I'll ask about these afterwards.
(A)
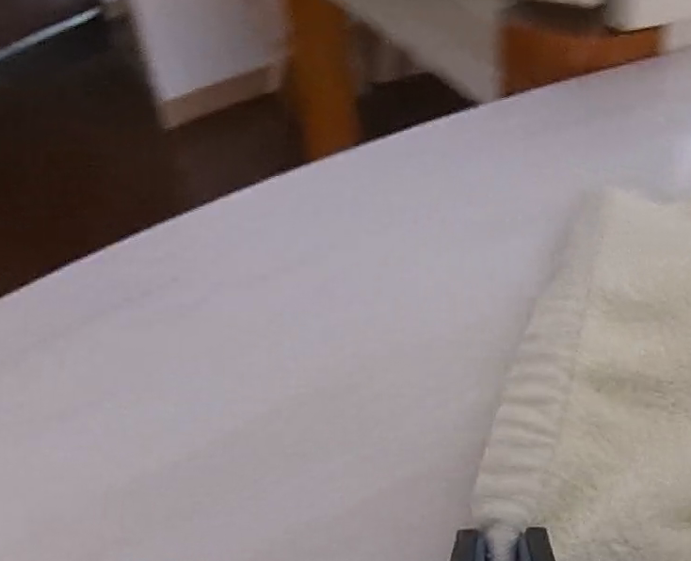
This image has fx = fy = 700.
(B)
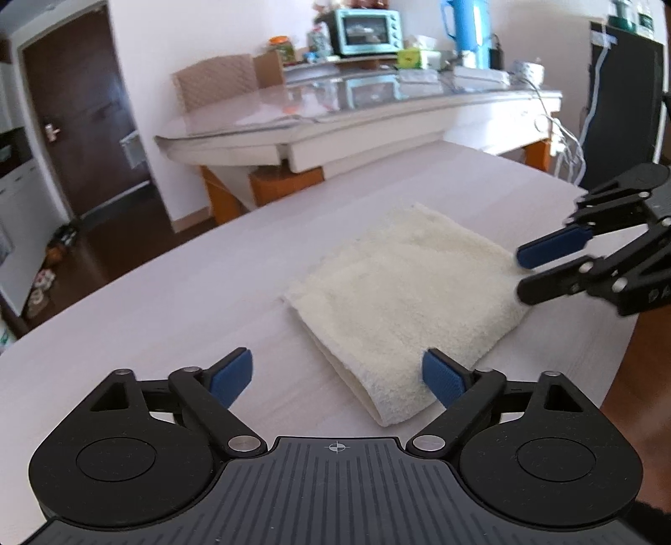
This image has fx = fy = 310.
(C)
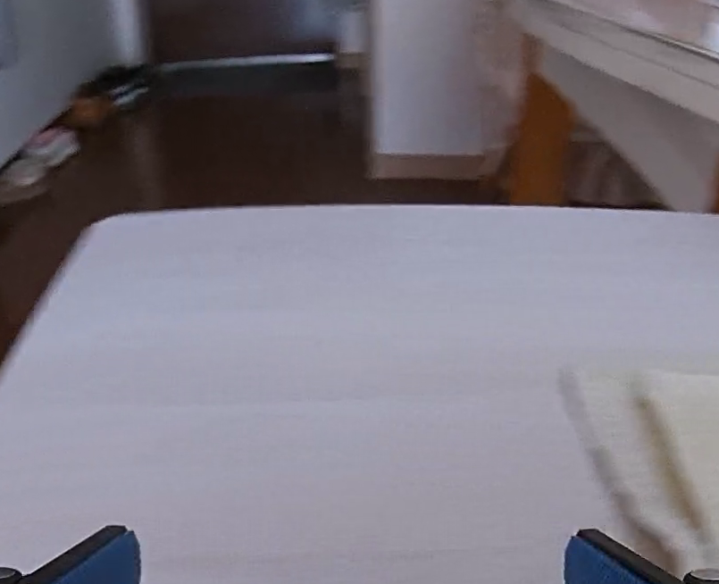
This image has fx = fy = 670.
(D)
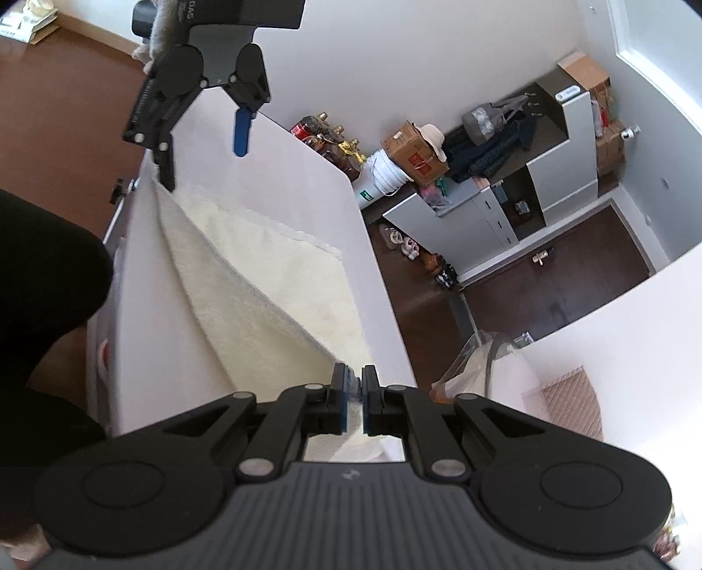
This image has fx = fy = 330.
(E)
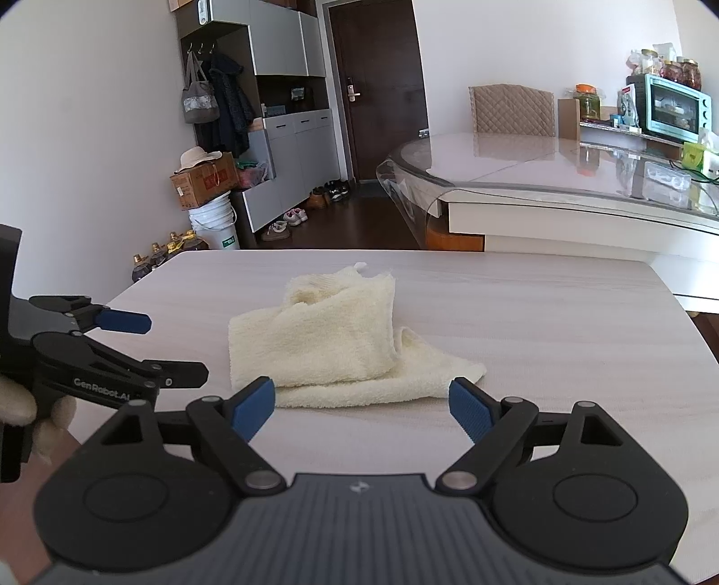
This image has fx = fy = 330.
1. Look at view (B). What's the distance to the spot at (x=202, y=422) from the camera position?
Around 6.6 cm.
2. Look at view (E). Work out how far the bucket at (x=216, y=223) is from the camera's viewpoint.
Around 197.5 cm.
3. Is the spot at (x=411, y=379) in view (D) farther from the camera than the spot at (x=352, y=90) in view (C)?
No.
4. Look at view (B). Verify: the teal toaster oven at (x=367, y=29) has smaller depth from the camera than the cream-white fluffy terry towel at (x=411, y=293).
No.
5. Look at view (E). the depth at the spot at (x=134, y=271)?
Around 158.1 cm.
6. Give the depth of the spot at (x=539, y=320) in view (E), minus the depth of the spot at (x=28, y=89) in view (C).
-187.4 cm.
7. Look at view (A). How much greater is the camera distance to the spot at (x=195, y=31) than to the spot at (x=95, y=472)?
Around 155.1 cm.
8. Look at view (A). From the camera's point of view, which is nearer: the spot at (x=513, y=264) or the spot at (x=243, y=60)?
The spot at (x=513, y=264).
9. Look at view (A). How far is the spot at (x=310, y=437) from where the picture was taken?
Around 23.3 cm.
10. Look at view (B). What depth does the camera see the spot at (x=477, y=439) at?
Around 5.8 cm.
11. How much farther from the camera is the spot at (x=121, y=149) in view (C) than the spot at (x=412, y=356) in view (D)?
37.3 cm.
